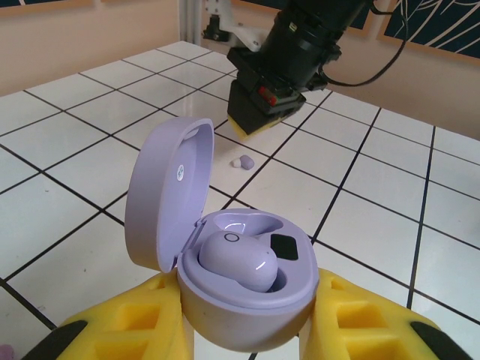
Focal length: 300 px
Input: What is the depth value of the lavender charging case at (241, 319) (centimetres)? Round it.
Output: 7 cm from the camera.
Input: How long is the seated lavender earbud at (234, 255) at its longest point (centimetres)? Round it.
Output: I'd say 2 cm.
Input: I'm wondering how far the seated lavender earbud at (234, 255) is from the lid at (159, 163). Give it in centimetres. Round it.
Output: Around 3 cm.
